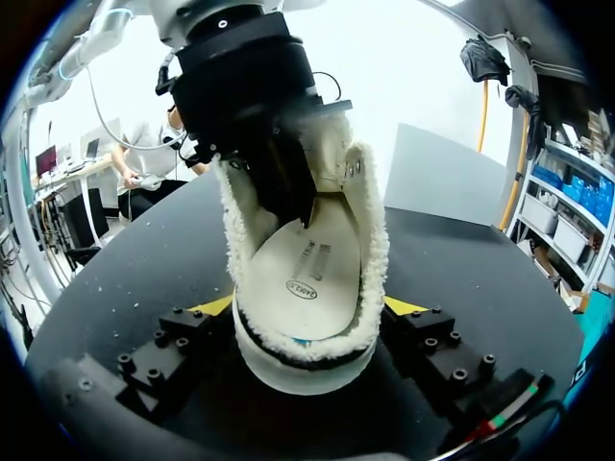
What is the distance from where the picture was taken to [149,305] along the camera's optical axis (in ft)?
0.339

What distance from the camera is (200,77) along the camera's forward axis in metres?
0.062

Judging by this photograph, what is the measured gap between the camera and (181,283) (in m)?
0.130

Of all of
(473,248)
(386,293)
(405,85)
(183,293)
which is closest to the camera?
(183,293)

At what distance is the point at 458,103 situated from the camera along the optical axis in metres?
1.015

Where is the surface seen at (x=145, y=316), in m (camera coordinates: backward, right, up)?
(-0.095, -0.112, -0.060)

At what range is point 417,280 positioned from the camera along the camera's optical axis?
16.0 cm

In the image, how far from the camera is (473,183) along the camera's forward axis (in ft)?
0.913

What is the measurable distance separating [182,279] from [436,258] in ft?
0.827

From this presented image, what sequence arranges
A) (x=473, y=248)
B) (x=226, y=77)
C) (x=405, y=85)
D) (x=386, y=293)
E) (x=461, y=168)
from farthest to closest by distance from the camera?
(x=405, y=85), (x=461, y=168), (x=473, y=248), (x=386, y=293), (x=226, y=77)

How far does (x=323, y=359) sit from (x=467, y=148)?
379 millimetres

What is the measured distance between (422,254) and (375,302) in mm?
154

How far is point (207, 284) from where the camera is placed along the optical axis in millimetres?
135

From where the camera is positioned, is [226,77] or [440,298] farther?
[440,298]

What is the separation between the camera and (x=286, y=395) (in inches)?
2.91

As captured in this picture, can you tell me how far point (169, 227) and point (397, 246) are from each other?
265mm

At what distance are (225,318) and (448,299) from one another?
17.3cm

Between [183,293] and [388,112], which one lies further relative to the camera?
[388,112]

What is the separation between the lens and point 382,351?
0.097 metres

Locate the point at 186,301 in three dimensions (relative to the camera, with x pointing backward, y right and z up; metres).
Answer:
(-0.117, -0.086, -0.051)

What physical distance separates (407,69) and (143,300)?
165.6 cm

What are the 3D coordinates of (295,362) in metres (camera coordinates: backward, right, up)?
(-0.064, -0.005, -0.051)

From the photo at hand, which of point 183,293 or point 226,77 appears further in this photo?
point 183,293
